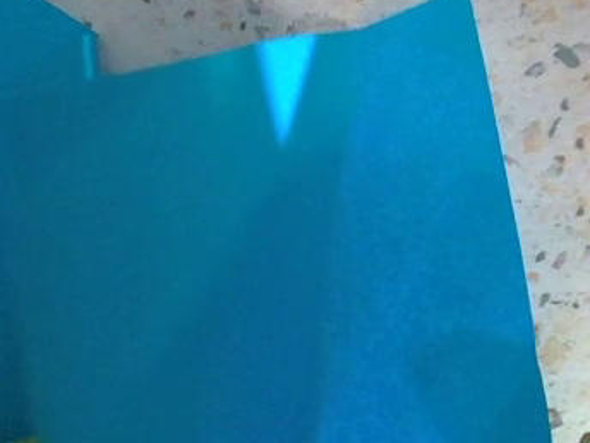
Prompt: For this image, is point (180, 265) less than 4.9 centimeters away from the camera?
Options: No | Yes
Response: No

Prompt: From where this photo was taken, how far away is point (525, 7)?
Options: 7 centimeters | 11 centimeters
Response: 11 centimeters

Prompt: How distant is point (114, 375) from point (371, 395)?
Options: 1 centimeter | 7 centimeters | 3 centimeters | 2 centimeters
Response: 3 centimeters

Prompt: How far does point (472, 218) sit from point (580, 416)?
Options: 9 centimeters | 4 centimeters
Response: 4 centimeters

Prompt: Which of point (472, 218) and point (114, 375) is the camera farther from?
Options: point (114, 375) | point (472, 218)
Response: point (472, 218)

Prompt: In this picture, how far from the camera is point (371, 395)?
Options: 34 centimeters | 17 centimeters | 9 centimeters
Response: 9 centimeters

